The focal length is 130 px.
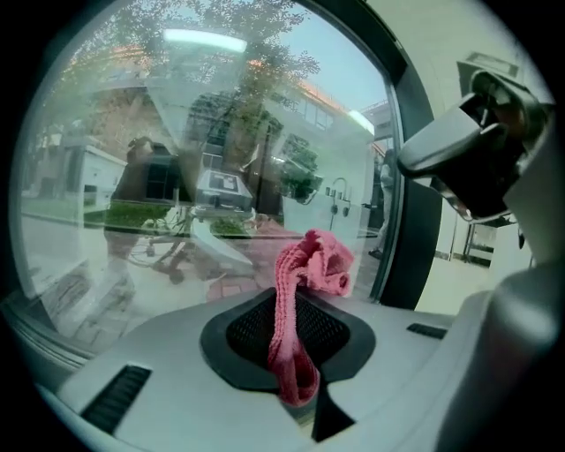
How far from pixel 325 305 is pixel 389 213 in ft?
1.091

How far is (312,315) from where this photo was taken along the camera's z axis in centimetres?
7.5

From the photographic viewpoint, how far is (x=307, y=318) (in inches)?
3.15

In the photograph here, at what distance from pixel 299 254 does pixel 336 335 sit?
0.062 metres

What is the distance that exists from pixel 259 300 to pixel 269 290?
0.051 feet

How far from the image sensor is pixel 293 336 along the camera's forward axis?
3.40 inches

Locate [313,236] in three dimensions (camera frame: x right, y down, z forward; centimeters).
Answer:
(2.4, 1.0, 10.7)

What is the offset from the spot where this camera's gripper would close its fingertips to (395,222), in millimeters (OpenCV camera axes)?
(269, -56, 162)

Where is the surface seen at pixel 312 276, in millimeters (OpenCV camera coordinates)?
(22, 41, 98)

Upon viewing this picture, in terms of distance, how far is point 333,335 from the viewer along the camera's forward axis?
0.059m

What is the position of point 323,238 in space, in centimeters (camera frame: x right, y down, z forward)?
(3.2, 1.2, 10.7)

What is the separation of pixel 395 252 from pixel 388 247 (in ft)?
0.069

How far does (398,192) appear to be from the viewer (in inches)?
10.47

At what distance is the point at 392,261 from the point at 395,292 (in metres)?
0.081

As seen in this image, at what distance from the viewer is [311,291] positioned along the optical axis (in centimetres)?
9.2

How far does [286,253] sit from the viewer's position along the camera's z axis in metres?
0.105

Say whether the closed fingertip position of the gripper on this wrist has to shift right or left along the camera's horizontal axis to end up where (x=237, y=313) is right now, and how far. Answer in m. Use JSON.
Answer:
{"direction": "left", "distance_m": 0.034}

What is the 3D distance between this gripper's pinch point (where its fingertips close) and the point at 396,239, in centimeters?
31.3

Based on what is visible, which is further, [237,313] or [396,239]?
[396,239]

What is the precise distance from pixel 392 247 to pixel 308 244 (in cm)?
30.5

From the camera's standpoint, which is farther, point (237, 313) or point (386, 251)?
point (386, 251)

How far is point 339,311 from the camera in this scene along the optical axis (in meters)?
0.064

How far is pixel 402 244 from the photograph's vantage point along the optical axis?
25.8 centimetres
